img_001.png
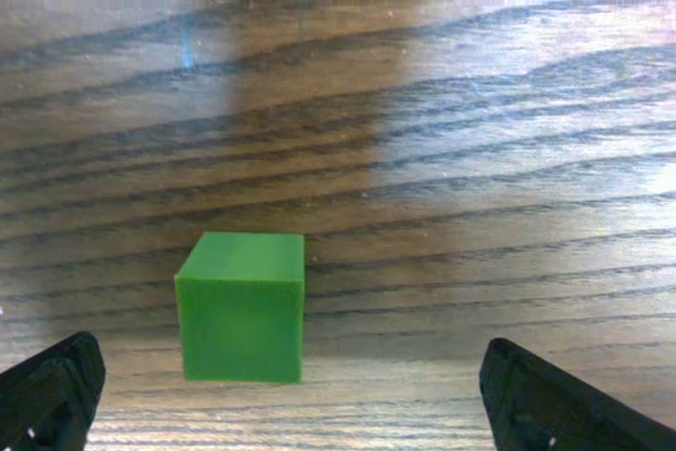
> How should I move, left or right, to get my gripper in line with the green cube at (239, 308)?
left
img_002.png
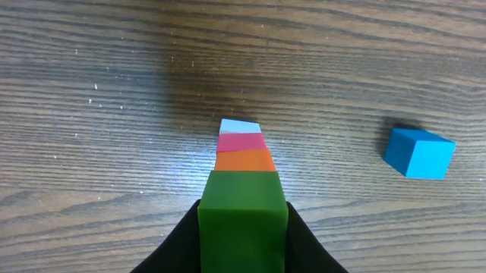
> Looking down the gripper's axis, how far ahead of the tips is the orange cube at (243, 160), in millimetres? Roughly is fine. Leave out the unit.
16
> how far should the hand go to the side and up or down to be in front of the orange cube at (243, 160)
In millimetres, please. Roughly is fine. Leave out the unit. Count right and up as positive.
(+0, +16)
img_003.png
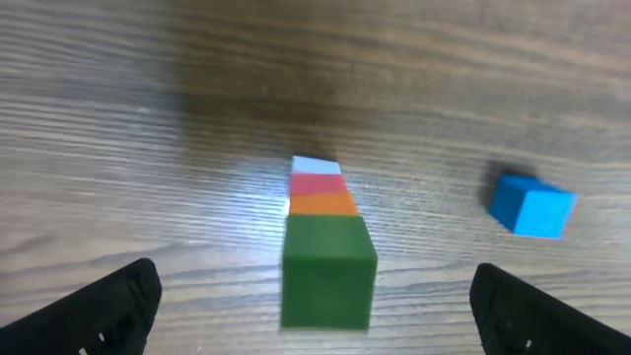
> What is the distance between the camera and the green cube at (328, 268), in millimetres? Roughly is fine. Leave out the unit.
85
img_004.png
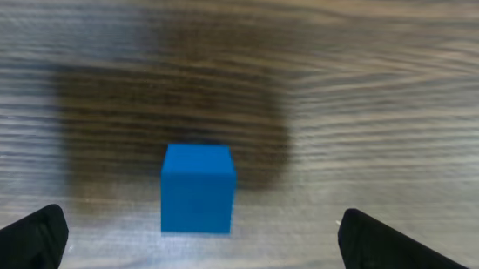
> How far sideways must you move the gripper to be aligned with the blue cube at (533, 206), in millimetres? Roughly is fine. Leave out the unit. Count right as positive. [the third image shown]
+113
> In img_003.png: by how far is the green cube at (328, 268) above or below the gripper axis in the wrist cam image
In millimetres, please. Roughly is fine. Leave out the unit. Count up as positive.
+14
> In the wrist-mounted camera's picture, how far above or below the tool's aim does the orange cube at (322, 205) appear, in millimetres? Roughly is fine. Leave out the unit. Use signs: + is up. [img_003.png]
+9
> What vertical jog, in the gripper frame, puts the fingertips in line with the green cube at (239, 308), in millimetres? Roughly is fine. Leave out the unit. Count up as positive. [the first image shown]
+21
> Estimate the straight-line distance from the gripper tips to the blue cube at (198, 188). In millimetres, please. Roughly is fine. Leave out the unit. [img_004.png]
13
